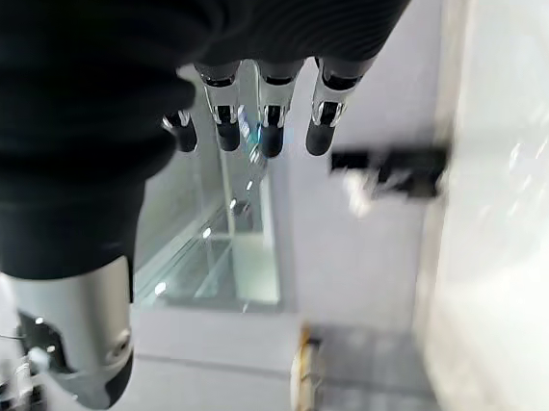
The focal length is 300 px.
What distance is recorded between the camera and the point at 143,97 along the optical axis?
59 mm

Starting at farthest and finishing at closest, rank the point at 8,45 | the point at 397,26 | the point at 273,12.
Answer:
the point at 397,26 → the point at 273,12 → the point at 8,45

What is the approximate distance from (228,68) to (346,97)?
5.8 centimetres

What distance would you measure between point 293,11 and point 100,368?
0.344 feet

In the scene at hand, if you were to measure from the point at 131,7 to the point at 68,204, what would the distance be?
0.037 meters

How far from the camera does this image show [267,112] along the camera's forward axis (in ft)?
0.553

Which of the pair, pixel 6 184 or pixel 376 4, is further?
pixel 376 4

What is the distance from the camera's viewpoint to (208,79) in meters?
0.126

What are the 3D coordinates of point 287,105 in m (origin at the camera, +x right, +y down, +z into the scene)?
(0.007, -0.054, 0.167)

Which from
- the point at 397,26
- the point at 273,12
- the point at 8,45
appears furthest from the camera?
the point at 397,26

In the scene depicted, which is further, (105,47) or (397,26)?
(397,26)

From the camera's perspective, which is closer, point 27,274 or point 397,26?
point 27,274

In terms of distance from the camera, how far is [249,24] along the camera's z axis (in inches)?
2.82

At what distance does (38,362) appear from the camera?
78 mm

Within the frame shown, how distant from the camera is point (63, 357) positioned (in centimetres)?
7.5

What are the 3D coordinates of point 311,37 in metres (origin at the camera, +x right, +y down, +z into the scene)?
(0.009, -0.042, 0.080)

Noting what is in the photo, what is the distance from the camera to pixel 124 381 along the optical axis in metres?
0.097

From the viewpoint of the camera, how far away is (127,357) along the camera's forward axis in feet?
0.291

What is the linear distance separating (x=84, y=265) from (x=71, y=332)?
0.88 inches

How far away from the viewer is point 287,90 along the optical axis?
0.150 meters

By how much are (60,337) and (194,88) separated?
0.071m

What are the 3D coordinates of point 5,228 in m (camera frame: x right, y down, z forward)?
(-0.053, 0.005, 0.056)
